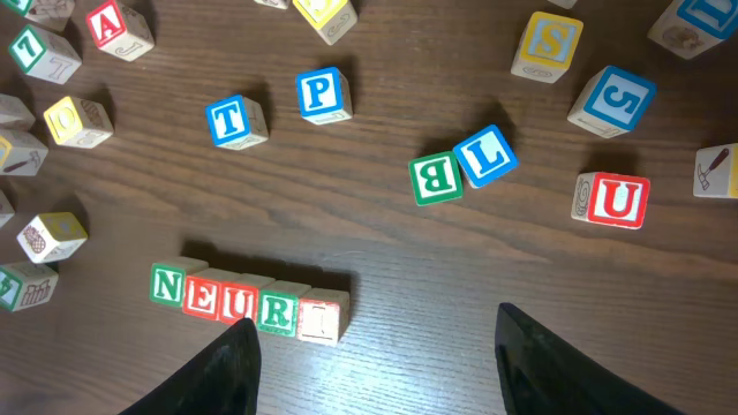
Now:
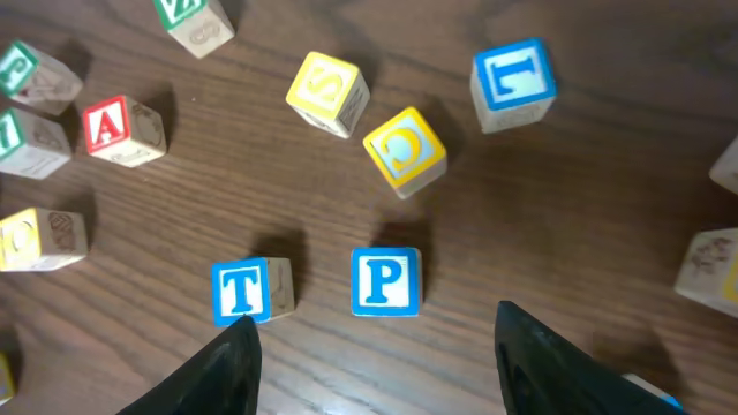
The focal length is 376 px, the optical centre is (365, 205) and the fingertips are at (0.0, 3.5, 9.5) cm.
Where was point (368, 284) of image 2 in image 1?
[308, 95]
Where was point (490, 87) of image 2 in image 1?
out of view
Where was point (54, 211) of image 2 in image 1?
[83, 100]
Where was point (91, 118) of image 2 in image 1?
[93, 21]
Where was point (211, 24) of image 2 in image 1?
out of view
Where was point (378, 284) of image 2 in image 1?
[315, 94]
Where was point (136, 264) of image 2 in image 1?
[151, 131]
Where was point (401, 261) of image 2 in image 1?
[328, 77]
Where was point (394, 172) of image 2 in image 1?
[316, 19]
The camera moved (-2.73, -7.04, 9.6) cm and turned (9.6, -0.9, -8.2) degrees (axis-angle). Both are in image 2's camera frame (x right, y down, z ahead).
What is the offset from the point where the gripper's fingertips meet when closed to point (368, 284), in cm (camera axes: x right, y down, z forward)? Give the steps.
In image 1: (308, 95)
Lens distortion: small
Corrected for the turn = (308, 95) rotated by (-9.6, 0.9, 8.2) degrees = (327, 154)
Parallax in y = 154 − 284 = -130 px
Pixels from centre = 154 − 205 = -51 px
Depth = (focal length × move down − pixels from centre × move ahead) / parallax = (376 × (-7.04) − (-51) × 9.6) / (-130) = (-2647.04 − (-489.6)) / (-130) = -2157.44 / (-130) = 16.6 cm
Right of the camera = (x − centre x) × depth / focal length = (368 − 365) × 16.6 / 376 = 0.1 cm
Down from the camera = (y − centre y) × depth / focal length = (284 − 205) × 16.6 / 376 = 3.5 cm
From the fingertips = (right, down, depth) − fingertips = (0.1, 3.5, 16.6) − (0.0, 3.5, 9.5) = (0.1, 0.0, 7.1) cm
If I closed now, would that point be between the fingertips? no
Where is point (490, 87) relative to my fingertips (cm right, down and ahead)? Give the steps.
In image 1: out of view, so can't triangulate
Estimated depth ≈ 17.0 cm
Right of the camera = (x − centre x) × depth / focal length = (490 − 365) × 17.0 / 376 = 5.7 cm
Down from the camera = (y − centre y) × depth / focal length = (87 − 205) × 17.0 / 376 = -5.3 cm
From the fingertips = (right, down, depth) − fingertips = (5.7, -5.3, 17.0) − (0.0, 3.5, 9.5) = (5.7, -8.8, 7.5) cm
If I closed now, would that point be between the fingertips? no
